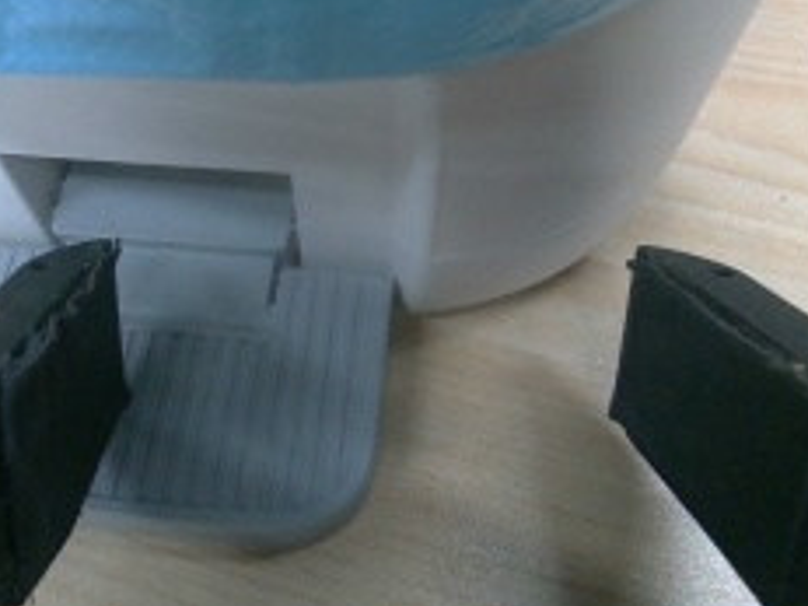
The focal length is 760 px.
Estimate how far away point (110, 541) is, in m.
0.110
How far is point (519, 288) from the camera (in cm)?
12.3
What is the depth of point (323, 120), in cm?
8.6
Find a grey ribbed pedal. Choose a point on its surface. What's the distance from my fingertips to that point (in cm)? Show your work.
Where the fingertips would meet: pixel (363, 282), depth ~ 11.2 cm
Grey ribbed pedal: pixel (239, 457), depth ~ 10.5 cm
Forward = object depth - fingertip depth = 10.5 - 11.2 = -0.7 cm
Right of the fingertips ~ -1.8 cm
Down from the fingertips ~ 2.4 cm
Straight-line distance = sqrt(forward**2 + right**2 + down**2) = sqrt((-0.7)**2 + (-1.8)**2 + 2.4**2) = 3.1 cm
